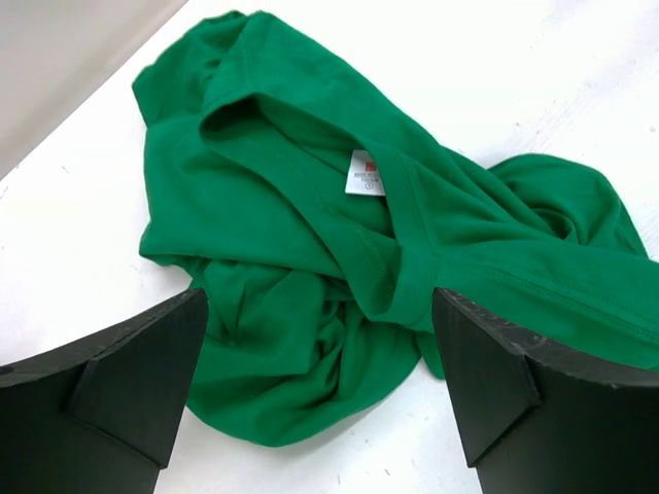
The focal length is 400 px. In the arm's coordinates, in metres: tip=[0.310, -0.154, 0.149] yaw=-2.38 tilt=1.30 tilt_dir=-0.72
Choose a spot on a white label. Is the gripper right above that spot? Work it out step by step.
White label: pixel (365, 182)
Going straight down, the gripper lands at: (383, 348)
Gap right in the image ≈ 0.000 m
Gap up in the image ≈ 0.104 m
Image right, in the arm's axes = (cos(yaw), sin(yaw)) = (cos(-2.38), sin(-2.38)) = (-0.724, -0.690)
Image up, in the arm's axes = (-sin(yaw), cos(yaw)) = (0.690, -0.724)
Move = gap right × image right + gap up × image up = 0.000 × (-0.724, -0.690) + 0.104 × (0.690, -0.724) = (0.072, -0.075) m
Target = tip + move = (0.310, -0.154) + (0.072, -0.075) = (0.382, -0.229) m
Length of the move = √(0.072² + (-0.075)²) = 0.104 m
Lined up (within 0.02 m)? 0.104 ≥ 0.02, so no
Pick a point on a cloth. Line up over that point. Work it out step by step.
Cloth: pixel (319, 275)
Going straight down, the gripper lands at: (383, 348)
Gap right in the image ≈ -0.034 m
Gap up in the image ≈ 0.044 m
Image right, in the arm's axes = (cos(yaw), sin(yaw)) = (cos(-2.38), sin(-2.38)) = (-0.724, -0.690)
Image up, in the arm's axes = (-sin(yaw), cos(yaw)) = (0.690, -0.724)
Move = gap right × image right + gap up × image up = -0.034 × (-0.724, -0.690) + 0.044 × (0.690, -0.724) = (0.055, -0.008) m
Target = tip + move = (0.310, -0.154) + (0.055, -0.008) = (0.365, -0.162) m
Length of the move = √(0.055² + (-0.008)²) = 0.056 m
Lined up before the move (within 0.02 m)? 0.056 ≥ 0.02, so no
